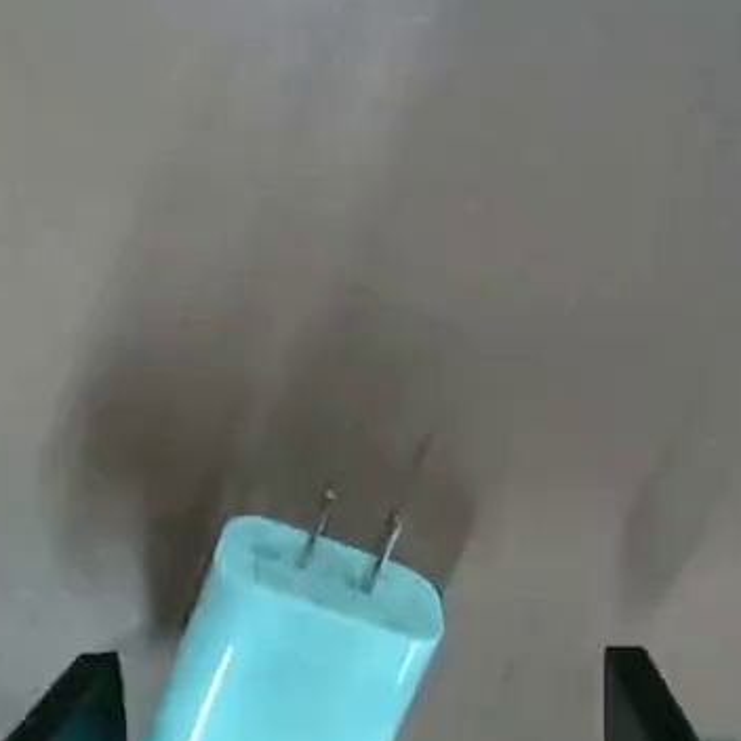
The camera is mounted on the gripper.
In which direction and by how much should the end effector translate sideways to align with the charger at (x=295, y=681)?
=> Something like 1.2cm to the left.
